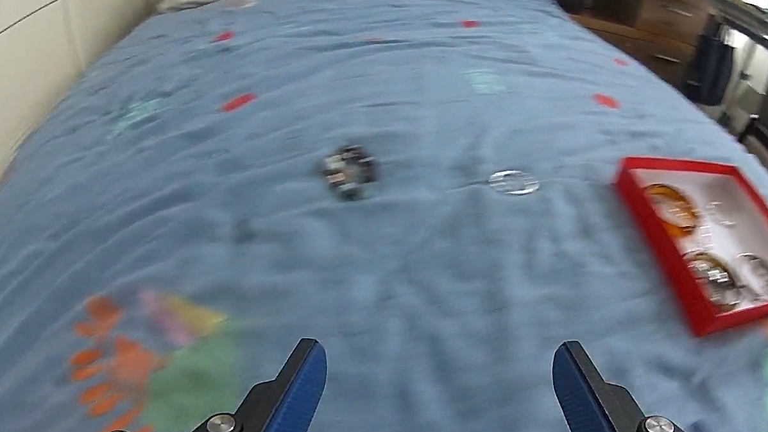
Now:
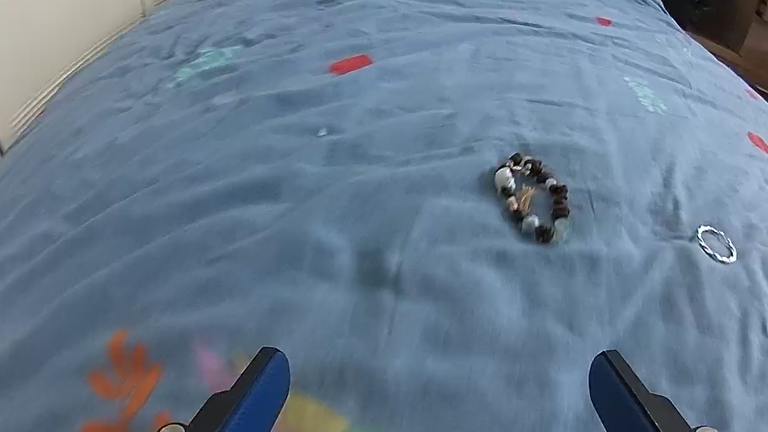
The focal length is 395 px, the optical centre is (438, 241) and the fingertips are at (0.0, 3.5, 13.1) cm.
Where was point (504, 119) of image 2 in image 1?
[341, 123]
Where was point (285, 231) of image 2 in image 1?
[189, 218]
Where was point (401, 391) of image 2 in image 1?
[253, 295]
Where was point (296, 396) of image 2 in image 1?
[197, 306]
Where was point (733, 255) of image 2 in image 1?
[530, 188]
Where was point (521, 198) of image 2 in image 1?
[346, 173]
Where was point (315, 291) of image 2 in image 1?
[210, 247]
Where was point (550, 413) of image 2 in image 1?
[348, 300]
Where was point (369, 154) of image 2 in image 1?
[245, 164]
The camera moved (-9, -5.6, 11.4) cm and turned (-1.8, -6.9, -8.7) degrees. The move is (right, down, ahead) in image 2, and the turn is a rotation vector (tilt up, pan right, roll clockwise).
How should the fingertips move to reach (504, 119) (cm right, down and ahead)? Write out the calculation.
Same point in image 1: (341, 123)
Lens distortion: too large to triangulate
Estimated depth ≈ 32.1 cm
Right of the camera ≈ 5.6 cm
Down from the camera ≈ -10.4 cm
Offset = (right, down, depth) − fingertips = (5.6, -10.4, 32.1) − (0.0, 3.5, 13.1) = (5.6, -13.9, 19.0) cm
Is that point where the fingertips would close? no
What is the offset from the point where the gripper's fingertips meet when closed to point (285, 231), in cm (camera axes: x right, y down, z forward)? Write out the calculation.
Same point in image 1: (189, 218)
Lens distortion: too large to triangulate
Estimated depth ≈ 21.8 cm
Right of the camera ≈ -8.9 cm
Down from the camera ≈ -0.6 cm
Offset = (right, down, depth) − fingertips = (-8.9, -0.6, 21.8) − (0.0, 3.5, 13.1) = (-8.9, -4.1, 8.7) cm
Is that point where the fingertips would close? no
